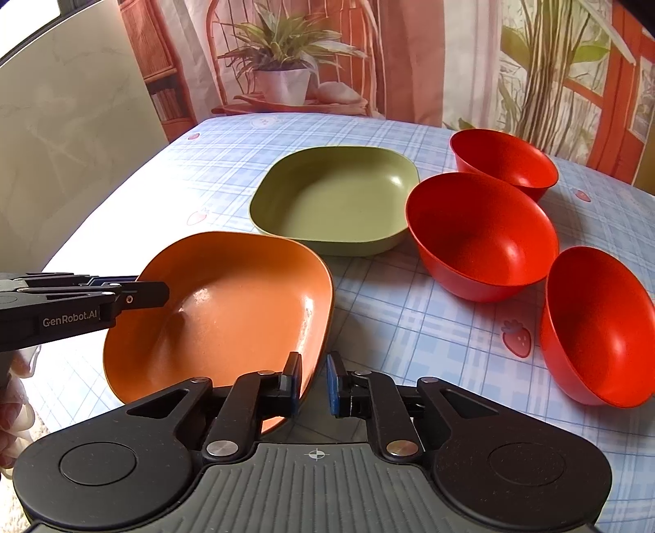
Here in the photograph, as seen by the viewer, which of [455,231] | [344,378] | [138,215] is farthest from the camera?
[138,215]

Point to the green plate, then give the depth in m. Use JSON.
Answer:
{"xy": [340, 197], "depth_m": 0.304}

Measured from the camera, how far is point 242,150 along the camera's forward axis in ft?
1.360

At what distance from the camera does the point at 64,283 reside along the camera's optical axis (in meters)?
0.167

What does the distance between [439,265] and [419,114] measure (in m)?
0.465

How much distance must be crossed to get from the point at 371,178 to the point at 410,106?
322mm

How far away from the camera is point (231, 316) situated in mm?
201

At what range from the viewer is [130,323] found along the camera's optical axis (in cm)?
17.8

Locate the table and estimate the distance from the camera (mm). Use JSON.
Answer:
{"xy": [430, 336], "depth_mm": 201}

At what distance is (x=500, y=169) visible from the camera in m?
0.287

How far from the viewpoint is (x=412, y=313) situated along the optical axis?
215mm

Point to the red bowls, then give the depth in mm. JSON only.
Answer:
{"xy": [479, 234], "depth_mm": 237}

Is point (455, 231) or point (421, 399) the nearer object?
point (421, 399)

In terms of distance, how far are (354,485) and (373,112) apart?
0.636 metres

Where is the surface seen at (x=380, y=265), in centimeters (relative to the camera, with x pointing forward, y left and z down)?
(24.6, -5.5, -1.7)

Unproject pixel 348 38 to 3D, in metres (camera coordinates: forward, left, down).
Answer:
(0.423, -0.066, -0.452)

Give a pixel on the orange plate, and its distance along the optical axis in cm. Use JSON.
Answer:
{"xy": [229, 304], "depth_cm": 20.6}

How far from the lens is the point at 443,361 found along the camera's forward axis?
7.42 inches

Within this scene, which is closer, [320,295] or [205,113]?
[320,295]

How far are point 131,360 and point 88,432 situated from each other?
0.139 meters

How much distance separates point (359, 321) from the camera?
0.218m
